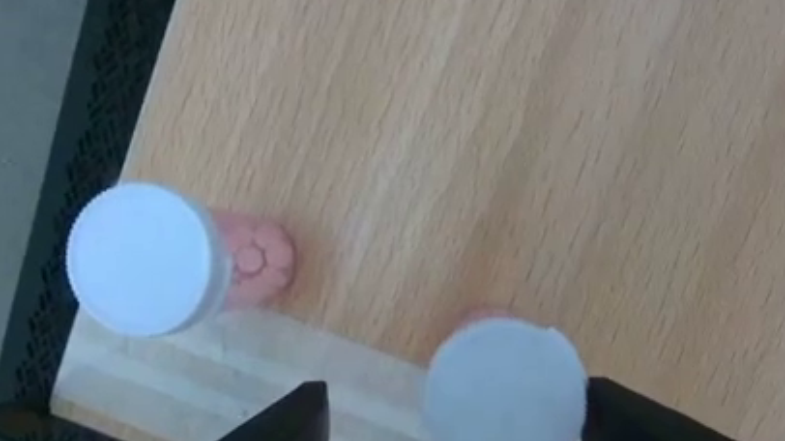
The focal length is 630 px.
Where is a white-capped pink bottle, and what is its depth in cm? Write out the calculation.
Location: (505, 395)
Opposite edges: (424, 397), (584, 397)
Size in pixels = 584 - 424 = 160 px
True size ≈ 2.5 cm
Depth = focal length · true size / size in pixels = 630 · 2.5 / 160 = 9.8 cm
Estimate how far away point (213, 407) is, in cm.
17.0
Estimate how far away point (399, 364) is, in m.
0.163
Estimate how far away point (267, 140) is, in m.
0.163
